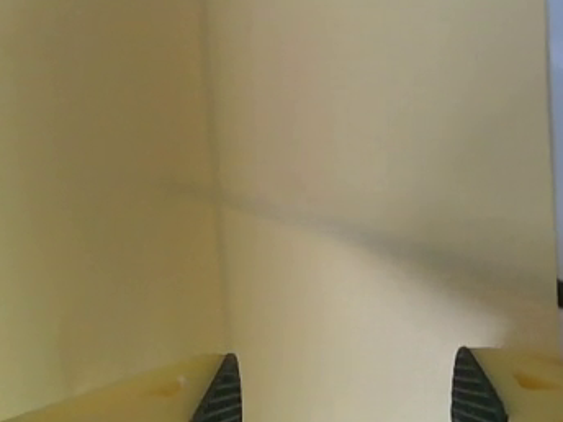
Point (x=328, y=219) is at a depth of 119 mm.
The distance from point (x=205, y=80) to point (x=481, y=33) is 69 mm.
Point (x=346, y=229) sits 116 mm from the camera.
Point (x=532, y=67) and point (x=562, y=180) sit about 15 mm from each other.
